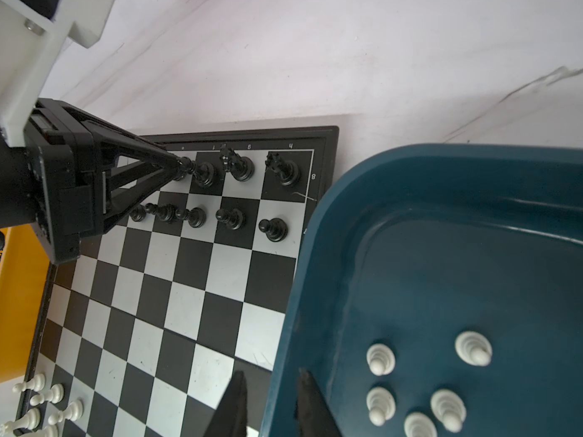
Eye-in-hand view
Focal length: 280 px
Imagine arms parked at each side of the frame. Which arm, left or right, would need to stretch more to reach the board at pixel (163,311)?
A. left B. right
B
If this photo were cut into a left photo and a right photo, which one, right or left, would the board at pixel (163,311) mostly be missing from?
A. left B. right
B
